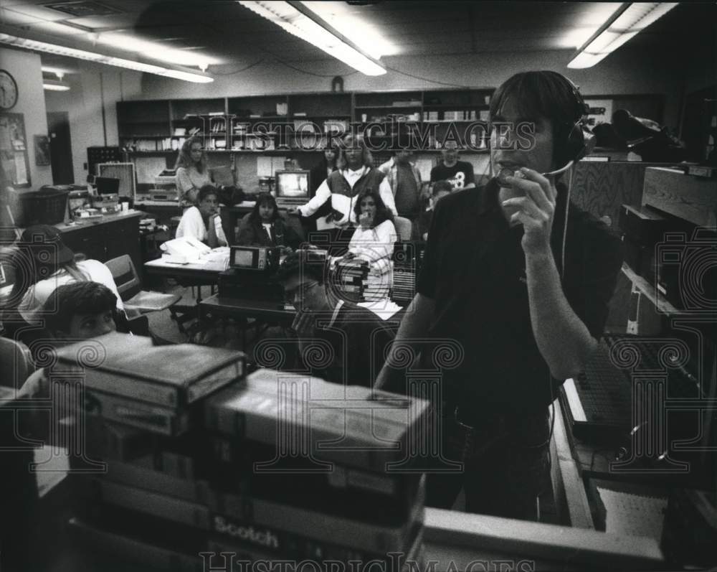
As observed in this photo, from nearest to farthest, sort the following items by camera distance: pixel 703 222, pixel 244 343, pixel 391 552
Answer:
1. pixel 391 552
2. pixel 703 222
3. pixel 244 343

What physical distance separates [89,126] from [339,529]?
9.55 meters

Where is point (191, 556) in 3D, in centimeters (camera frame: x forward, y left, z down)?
(67, 21, 34)

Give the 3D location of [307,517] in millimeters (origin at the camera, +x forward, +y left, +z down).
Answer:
(607, 59, 265)

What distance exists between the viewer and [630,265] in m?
2.19

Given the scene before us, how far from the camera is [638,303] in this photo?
230cm

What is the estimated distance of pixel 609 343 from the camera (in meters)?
2.06

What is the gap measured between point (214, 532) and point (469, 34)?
20.4ft

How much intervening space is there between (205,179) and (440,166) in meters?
3.01

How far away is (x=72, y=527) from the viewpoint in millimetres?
733

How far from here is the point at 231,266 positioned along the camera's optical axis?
2.80 meters

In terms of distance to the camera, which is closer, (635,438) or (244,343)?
(635,438)

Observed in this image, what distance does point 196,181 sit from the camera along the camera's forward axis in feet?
22.3

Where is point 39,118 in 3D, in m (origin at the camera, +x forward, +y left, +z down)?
(5.93, 3.57, -1.87)

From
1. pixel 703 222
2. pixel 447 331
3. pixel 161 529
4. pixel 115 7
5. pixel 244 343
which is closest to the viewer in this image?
pixel 161 529

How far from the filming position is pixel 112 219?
4246 mm

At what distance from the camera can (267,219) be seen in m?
4.73

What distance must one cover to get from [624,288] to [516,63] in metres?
5.26

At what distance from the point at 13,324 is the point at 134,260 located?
11.4 ft

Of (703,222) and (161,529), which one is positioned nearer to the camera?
(161,529)

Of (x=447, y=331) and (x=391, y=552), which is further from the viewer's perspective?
(x=447, y=331)

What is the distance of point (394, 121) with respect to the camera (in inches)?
289

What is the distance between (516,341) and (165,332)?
2028 millimetres
